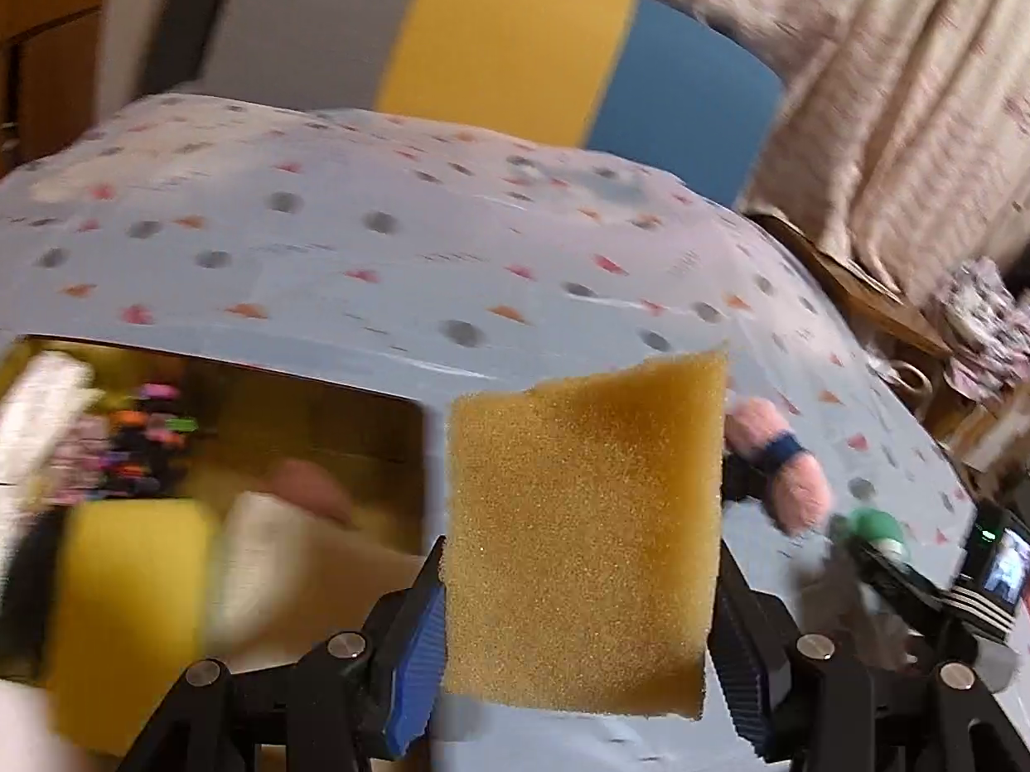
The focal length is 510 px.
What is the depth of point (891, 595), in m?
0.288
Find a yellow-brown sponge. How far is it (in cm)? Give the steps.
Location: (585, 537)
Endpoints: (448, 524), (720, 535)
Size in the image = sqrt((720 - 448)^2 + (535 - 524)^2) = 272 px
Actual size ≈ 5.4 cm
Distance from the camera = focal length * actual size / size in the image = 510 * 5.4 / 272 = 10.1 cm
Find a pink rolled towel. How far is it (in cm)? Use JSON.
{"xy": [785, 471], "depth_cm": 38.6}
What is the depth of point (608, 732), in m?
0.219
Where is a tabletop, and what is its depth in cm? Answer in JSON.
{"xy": [423, 264], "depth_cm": 44.0}
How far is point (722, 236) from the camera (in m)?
0.665
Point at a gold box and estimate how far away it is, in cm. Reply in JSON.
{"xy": [316, 412], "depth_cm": 24.5}
